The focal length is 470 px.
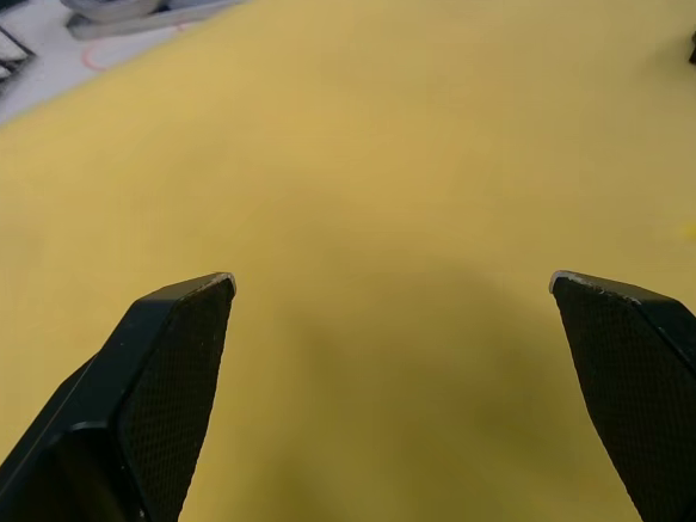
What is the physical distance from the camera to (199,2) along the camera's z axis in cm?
49.0

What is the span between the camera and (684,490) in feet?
0.21

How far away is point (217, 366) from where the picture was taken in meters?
0.09

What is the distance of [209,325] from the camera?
0.09 meters

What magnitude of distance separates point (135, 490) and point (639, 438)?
0.07 metres

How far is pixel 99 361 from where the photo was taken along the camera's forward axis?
6.3cm

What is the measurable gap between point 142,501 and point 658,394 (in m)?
0.07

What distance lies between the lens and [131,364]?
62 millimetres

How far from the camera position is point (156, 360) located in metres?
0.07

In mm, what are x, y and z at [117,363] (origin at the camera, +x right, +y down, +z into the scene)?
(-30, 13, 62)

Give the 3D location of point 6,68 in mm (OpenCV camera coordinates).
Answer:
(-319, -179, 430)

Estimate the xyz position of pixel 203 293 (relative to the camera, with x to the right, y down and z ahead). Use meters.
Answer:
(-0.026, 0.006, 0.084)

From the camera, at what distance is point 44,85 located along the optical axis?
40.6 cm

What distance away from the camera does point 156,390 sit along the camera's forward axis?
0.212 ft

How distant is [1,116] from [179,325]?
0.42 meters
